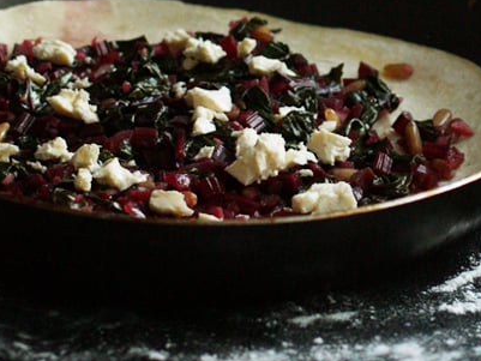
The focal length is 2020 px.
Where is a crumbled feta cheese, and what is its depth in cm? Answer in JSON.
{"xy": [263, 156], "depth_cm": 82.4}
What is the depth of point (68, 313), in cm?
78.7
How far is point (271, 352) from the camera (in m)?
0.77
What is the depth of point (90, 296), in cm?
79.1
